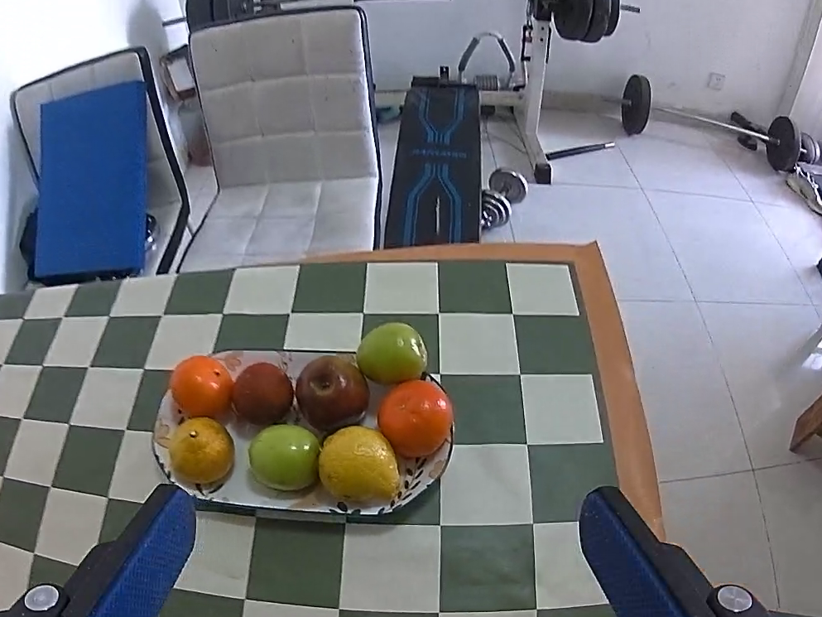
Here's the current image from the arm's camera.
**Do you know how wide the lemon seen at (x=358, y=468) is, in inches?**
2.3 inches

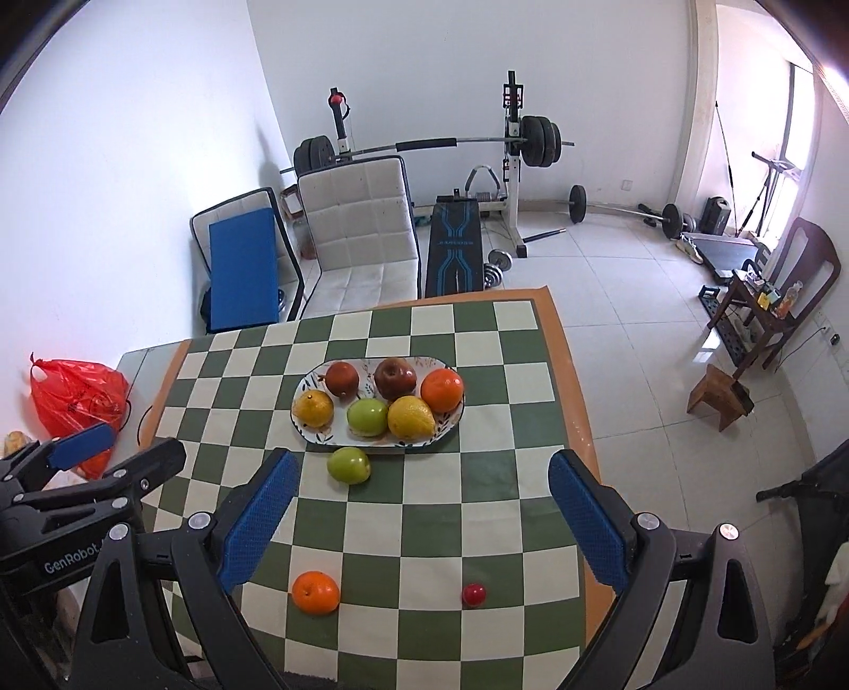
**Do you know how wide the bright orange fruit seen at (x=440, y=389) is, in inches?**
2.3 inches

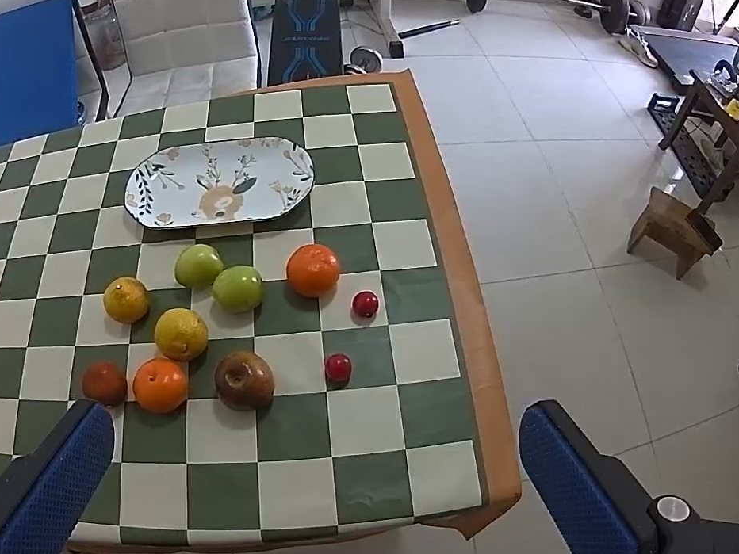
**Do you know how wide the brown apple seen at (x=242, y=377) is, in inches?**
2.5 inches

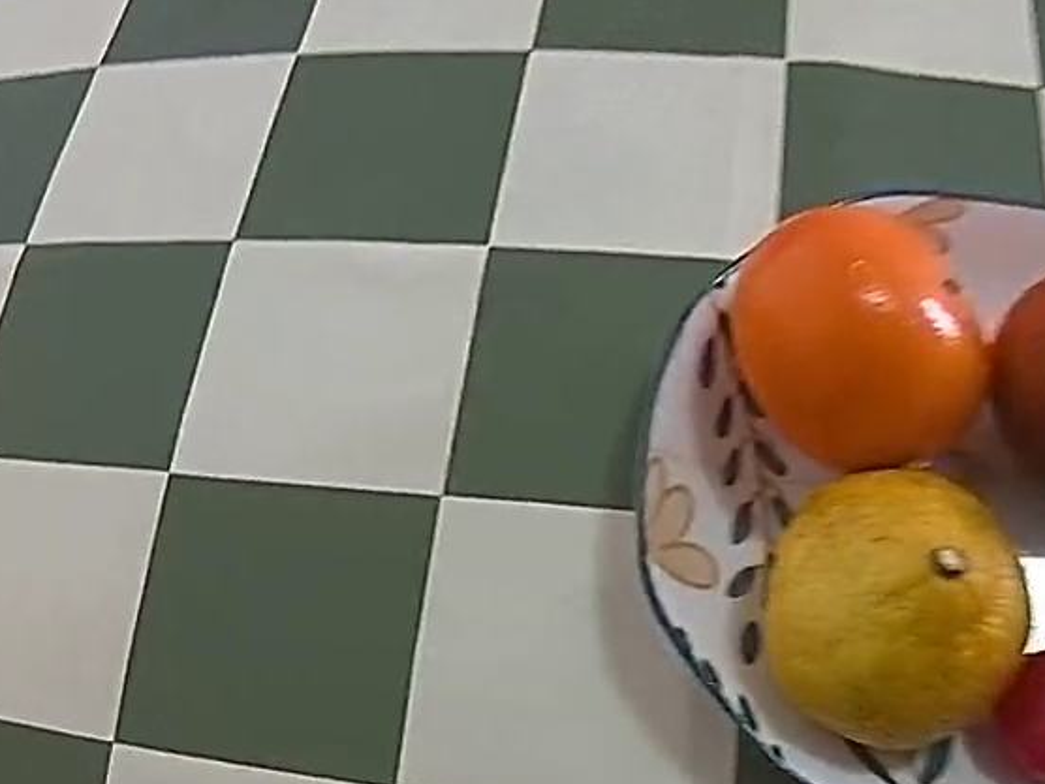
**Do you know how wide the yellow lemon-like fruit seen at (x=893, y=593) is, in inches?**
2.1 inches

